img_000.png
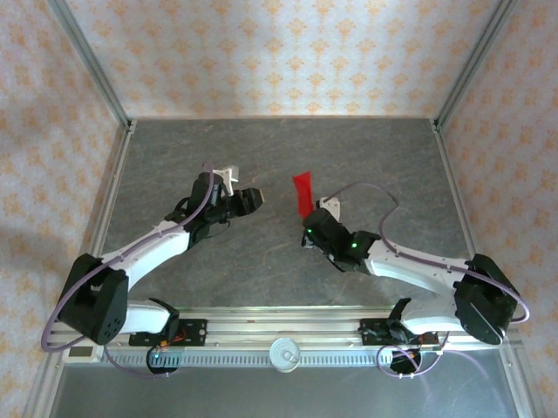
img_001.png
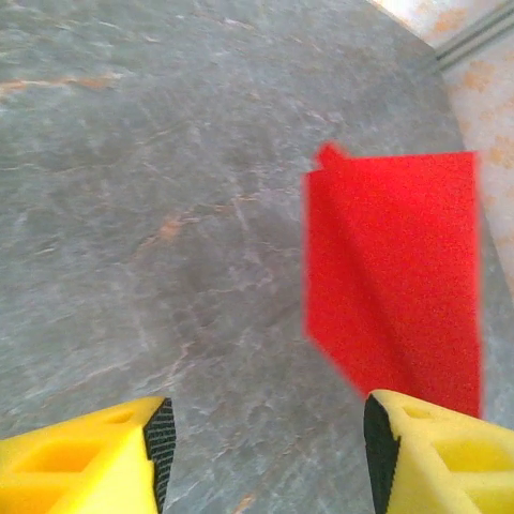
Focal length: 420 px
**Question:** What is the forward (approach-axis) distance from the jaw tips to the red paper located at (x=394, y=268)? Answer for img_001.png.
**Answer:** 4.9 inches

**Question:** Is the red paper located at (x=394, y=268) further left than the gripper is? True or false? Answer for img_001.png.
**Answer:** False

